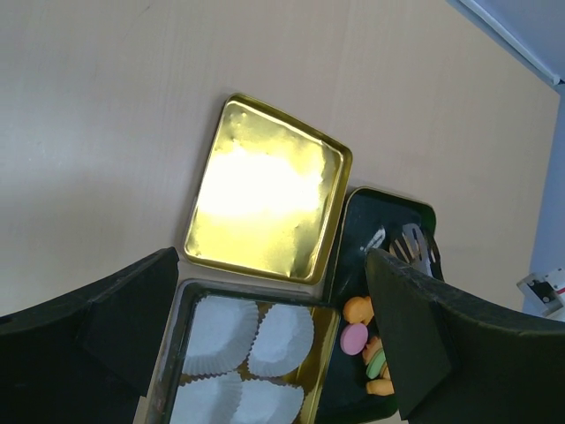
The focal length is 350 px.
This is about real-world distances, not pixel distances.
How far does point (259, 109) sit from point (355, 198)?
6.67 inches

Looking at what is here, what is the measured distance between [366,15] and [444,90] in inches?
7.05

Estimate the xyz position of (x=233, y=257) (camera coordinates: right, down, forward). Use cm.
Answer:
(-5.4, 4.3, 36.5)

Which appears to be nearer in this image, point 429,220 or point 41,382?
point 41,382

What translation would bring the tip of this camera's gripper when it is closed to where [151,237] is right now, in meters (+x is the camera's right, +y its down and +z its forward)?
(-0.118, 0.002, 0.170)

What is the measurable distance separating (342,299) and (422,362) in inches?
14.52

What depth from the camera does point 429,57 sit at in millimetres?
498

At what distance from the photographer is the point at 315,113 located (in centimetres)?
40.3

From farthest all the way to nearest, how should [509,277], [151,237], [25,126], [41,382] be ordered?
[509,277], [151,237], [25,126], [41,382]

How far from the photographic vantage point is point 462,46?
1.764ft

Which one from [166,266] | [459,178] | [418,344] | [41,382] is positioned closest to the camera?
[41,382]

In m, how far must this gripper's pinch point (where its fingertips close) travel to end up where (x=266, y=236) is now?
0.234

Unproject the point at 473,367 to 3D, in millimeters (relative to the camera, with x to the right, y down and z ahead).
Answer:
(36, 29, 65)

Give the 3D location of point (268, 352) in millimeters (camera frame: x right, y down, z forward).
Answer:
(-18, 153, 388)

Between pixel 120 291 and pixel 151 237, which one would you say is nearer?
pixel 120 291

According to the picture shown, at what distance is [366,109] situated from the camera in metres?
0.444

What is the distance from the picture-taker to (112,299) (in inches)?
3.64

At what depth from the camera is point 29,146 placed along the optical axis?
26.5cm

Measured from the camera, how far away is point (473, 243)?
605mm

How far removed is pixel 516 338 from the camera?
0.053 meters

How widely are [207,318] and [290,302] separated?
8.5 centimetres

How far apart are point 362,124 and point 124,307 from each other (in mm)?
399

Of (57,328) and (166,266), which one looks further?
(166,266)

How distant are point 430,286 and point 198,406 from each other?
0.327 metres

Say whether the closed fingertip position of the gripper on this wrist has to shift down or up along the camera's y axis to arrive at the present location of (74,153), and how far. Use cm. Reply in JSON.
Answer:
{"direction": "up", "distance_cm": 6.9}

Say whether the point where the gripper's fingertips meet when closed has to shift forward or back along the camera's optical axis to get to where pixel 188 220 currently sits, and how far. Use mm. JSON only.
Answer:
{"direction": "forward", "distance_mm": 186}

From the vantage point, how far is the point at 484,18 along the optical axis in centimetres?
56.7
